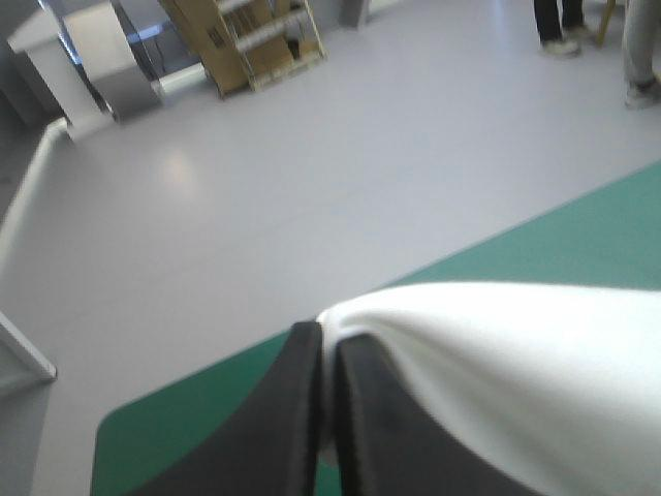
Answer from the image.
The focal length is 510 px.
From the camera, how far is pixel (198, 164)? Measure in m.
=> Close to 3.63 m.
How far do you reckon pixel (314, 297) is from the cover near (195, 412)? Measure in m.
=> Straight line: 1.33 m.
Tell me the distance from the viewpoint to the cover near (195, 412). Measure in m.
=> Maybe 0.77 m.
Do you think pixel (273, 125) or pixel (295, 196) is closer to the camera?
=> Should be pixel (295, 196).
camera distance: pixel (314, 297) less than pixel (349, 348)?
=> no
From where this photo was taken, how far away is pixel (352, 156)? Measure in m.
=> Close to 3.00 m.
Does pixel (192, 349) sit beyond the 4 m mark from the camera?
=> no
